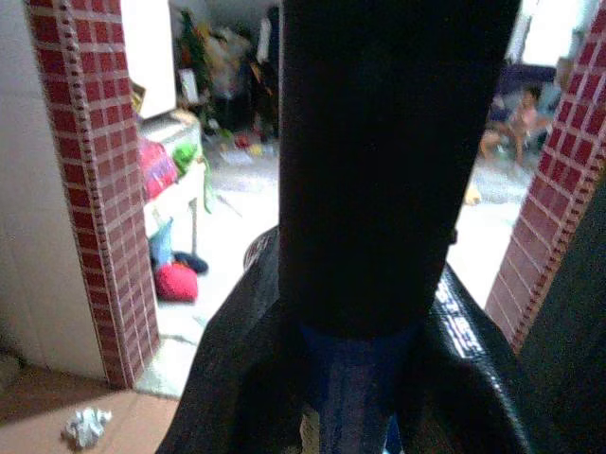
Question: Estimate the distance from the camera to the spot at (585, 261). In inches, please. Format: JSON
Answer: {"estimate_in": 26.3}

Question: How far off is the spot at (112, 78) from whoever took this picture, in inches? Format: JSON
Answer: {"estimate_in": 30.2}

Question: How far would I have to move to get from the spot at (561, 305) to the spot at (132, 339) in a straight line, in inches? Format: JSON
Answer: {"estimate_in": 38.0}

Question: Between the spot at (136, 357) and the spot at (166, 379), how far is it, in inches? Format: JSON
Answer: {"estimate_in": 4.1}

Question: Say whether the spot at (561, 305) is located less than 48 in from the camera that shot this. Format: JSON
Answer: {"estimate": true}

